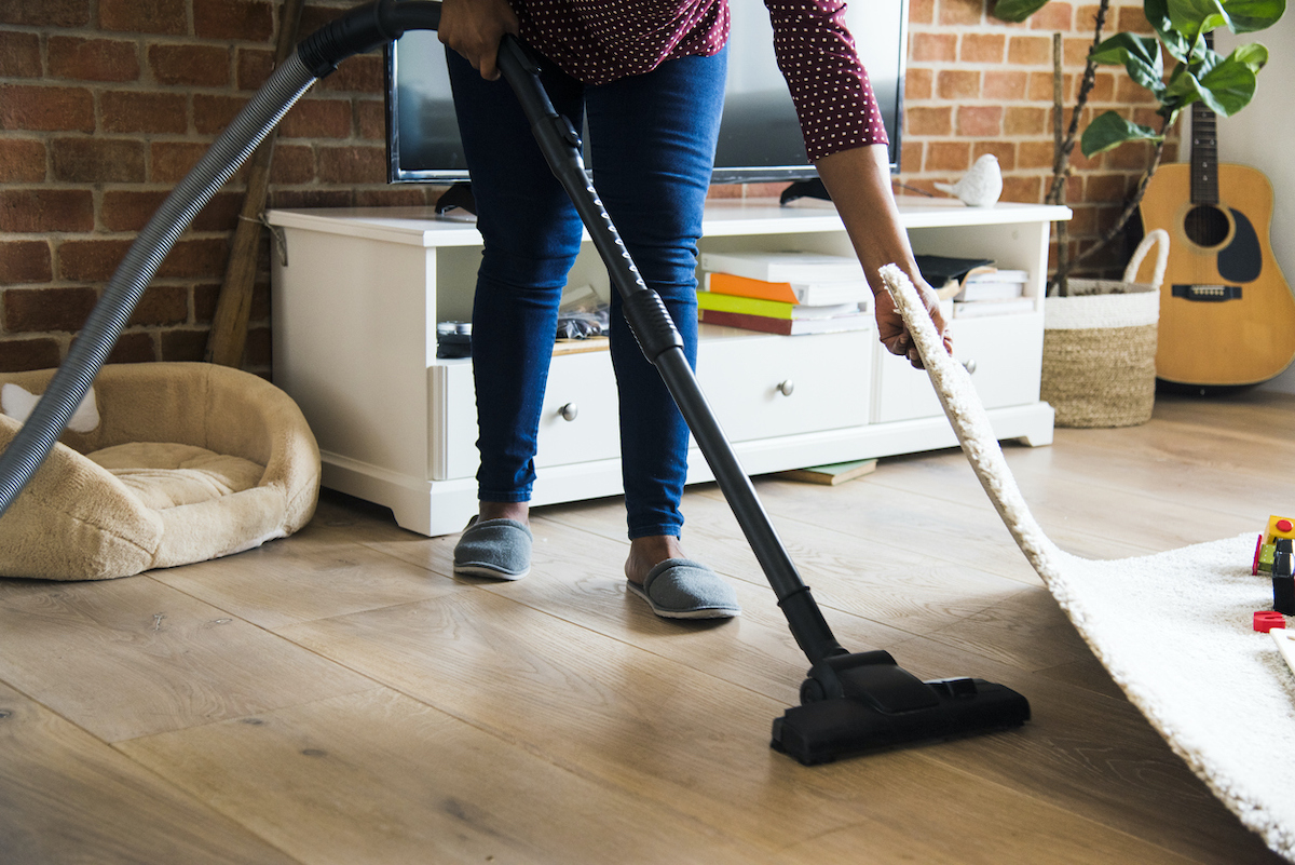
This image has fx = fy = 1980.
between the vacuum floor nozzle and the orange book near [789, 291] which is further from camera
the orange book
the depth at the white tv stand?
3.40 m
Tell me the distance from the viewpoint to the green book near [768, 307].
3.45 m
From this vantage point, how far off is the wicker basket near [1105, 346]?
3.96 m
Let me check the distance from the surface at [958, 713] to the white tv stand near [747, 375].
1.16 m
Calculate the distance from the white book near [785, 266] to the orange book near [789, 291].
0.04 m
